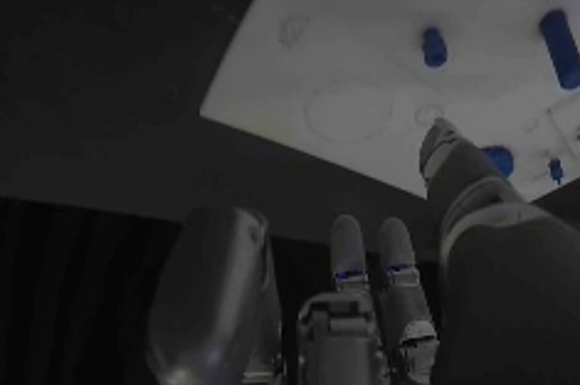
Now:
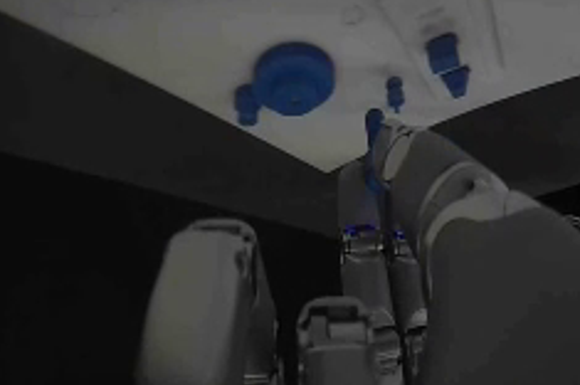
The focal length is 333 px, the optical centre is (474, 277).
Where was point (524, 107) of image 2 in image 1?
out of view
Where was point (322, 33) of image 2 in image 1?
[507, 138]
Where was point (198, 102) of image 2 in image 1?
[407, 189]
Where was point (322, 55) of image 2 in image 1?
[506, 152]
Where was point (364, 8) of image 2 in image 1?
[539, 121]
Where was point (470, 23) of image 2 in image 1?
out of view
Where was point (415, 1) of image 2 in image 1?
[575, 112]
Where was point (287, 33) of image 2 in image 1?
[484, 141]
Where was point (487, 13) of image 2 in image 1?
out of view
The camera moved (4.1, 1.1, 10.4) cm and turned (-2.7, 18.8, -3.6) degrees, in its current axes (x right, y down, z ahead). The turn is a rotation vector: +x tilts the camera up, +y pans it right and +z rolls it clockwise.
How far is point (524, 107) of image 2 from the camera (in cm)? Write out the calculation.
Same point in image 1: out of view, so can't triangulate
Estimated depth ~ 35.0 cm
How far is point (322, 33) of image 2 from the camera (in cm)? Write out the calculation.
Same point in image 1: (507, 138)
Lens distortion: too large to triangulate
Estimated depth ~ 18.3 cm
